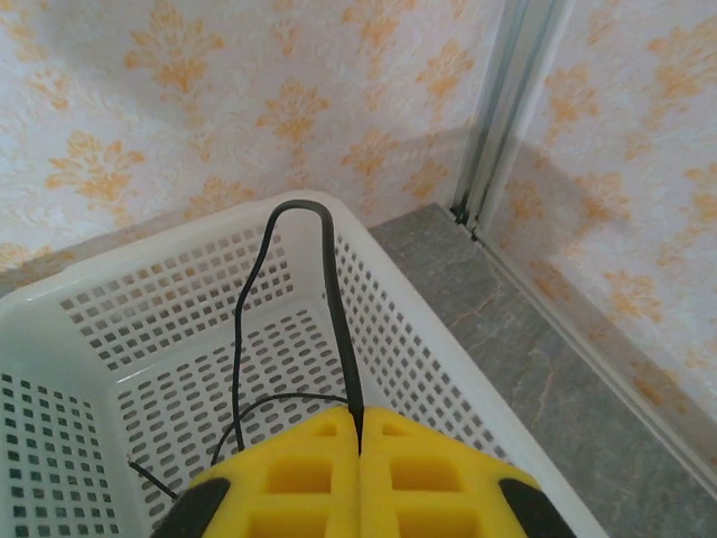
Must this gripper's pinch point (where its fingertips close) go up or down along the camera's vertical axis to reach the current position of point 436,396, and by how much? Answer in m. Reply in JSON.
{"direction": "down", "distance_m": 0.052}

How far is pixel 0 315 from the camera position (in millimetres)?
277

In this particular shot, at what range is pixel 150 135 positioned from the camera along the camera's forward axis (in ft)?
0.95

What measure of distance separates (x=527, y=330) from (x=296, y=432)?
370 mm

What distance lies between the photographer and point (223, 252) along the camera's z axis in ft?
1.14

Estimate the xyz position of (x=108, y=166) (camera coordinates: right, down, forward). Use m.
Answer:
(-0.170, -0.066, 0.289)

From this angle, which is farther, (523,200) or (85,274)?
(523,200)

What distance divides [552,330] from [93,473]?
0.39 m

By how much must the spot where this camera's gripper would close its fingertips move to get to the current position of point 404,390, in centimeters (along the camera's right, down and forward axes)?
(3.0, 5.6, 22.7)

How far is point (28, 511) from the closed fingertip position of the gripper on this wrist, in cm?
23.8

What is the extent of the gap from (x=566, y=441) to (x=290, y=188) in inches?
12.19

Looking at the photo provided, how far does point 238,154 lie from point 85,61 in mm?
114

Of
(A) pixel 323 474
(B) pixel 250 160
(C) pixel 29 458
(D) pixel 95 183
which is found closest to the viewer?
(A) pixel 323 474

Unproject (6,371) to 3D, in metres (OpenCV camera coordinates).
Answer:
(-0.219, 0.065, 0.266)

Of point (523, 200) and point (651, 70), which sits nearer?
point (651, 70)

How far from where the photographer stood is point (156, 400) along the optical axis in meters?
0.35

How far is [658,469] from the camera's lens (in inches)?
13.23

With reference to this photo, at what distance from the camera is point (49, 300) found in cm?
29.3

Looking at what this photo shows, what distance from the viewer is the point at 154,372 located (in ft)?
1.18

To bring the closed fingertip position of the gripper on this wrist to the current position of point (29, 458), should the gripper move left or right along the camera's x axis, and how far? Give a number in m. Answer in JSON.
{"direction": "left", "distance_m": 0.193}

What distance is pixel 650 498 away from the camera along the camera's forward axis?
12.74 inches

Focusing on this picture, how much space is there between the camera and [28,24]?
0.22m

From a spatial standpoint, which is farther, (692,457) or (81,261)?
(692,457)

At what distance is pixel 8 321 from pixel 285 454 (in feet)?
0.98

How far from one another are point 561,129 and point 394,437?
15.50 inches

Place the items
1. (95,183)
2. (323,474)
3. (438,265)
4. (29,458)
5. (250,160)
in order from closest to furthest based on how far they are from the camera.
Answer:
(323,474) < (29,458) < (95,183) < (250,160) < (438,265)

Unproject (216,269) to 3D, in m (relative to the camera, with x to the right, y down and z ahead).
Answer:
(-0.118, 0.003, 0.352)
